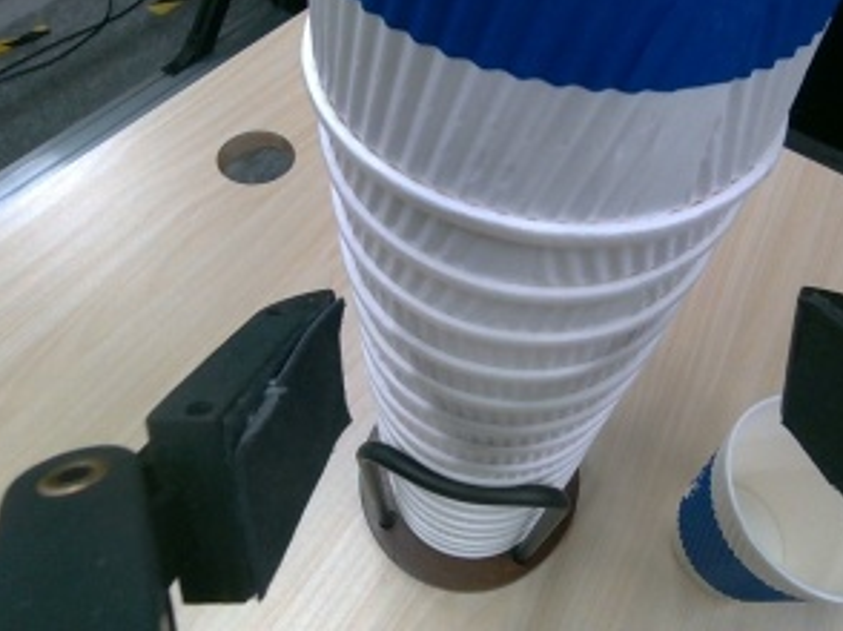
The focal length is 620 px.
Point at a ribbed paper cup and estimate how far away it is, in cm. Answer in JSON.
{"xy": [551, 133], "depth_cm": 7.9}
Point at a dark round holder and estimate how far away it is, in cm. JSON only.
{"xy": [460, 575], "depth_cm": 28.0}
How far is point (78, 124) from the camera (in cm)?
125.2
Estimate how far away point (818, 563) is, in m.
0.293
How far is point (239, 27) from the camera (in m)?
1.461
